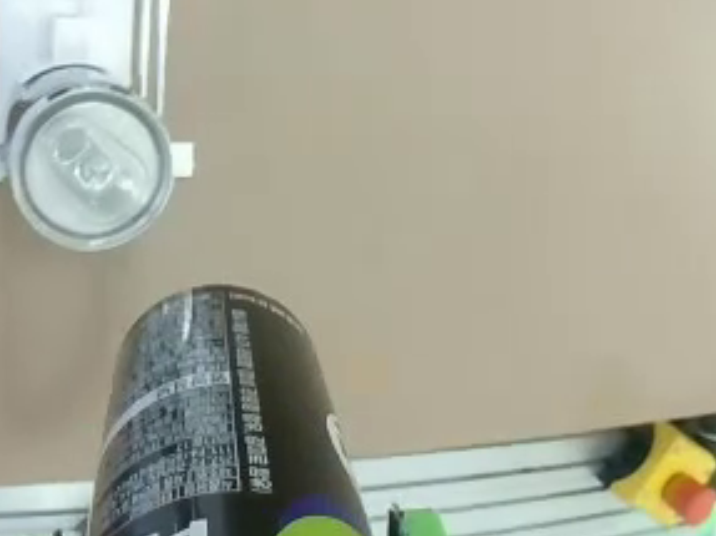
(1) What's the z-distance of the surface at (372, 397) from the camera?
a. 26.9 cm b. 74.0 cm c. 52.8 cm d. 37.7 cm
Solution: c.
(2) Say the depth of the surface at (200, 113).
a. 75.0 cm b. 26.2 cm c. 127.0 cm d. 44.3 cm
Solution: d.
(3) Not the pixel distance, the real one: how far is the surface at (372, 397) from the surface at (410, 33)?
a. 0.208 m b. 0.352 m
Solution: a.
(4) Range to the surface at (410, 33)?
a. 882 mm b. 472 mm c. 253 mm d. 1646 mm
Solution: b.
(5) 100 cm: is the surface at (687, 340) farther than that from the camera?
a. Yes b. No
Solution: b.
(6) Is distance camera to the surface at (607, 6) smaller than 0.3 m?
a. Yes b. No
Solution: b.
